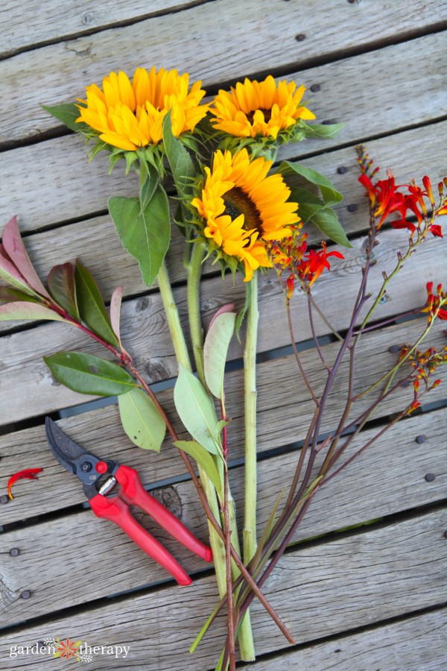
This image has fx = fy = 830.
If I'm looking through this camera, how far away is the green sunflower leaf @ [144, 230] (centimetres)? 81.0
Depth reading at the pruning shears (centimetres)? 84.7
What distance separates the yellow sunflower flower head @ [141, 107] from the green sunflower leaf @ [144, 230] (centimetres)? 11.8
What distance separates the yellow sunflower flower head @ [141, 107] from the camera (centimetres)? 80.7
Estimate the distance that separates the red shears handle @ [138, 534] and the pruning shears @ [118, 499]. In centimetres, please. 4.0
